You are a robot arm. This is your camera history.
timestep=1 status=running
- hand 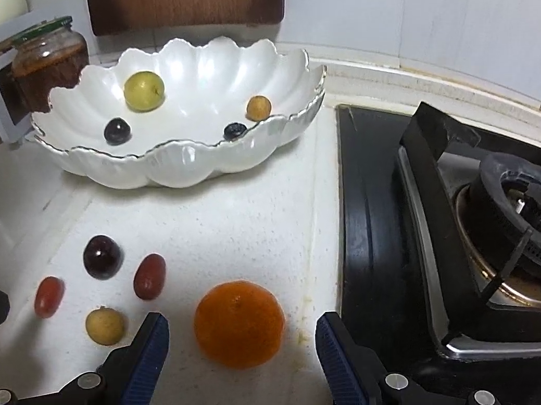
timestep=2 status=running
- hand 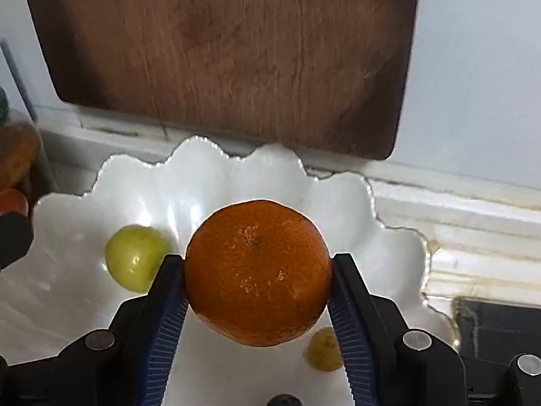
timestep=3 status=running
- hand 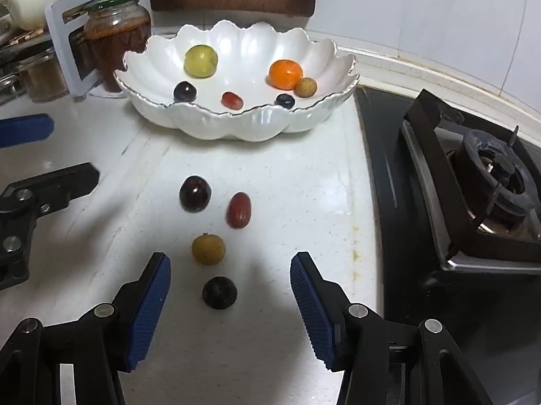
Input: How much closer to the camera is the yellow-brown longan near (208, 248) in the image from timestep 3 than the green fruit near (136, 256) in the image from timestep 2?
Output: 2.7 inches
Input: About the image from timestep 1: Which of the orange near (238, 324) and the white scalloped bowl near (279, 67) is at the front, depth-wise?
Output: the orange
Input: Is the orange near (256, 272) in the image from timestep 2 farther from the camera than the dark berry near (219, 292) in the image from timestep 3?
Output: no
